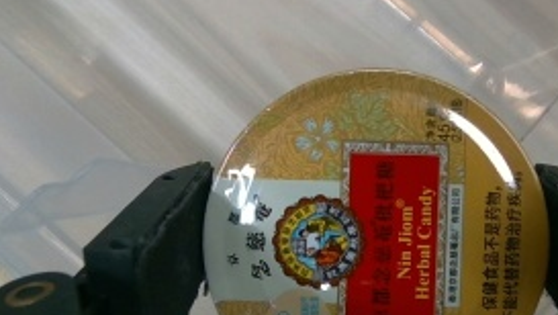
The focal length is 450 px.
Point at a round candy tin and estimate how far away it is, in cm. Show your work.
Location: (377, 226)
Endpoints: (205, 238), (546, 238)
Size in pixels = 546 - 205 = 341 px
Actual size ≈ 6.0 cm
Distance from the camera = focal length · actual size / size in pixels = 450 · 6.0 / 341 = 7.9 cm
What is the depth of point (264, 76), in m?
0.19
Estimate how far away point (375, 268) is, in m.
0.08
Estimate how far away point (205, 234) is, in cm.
7.8
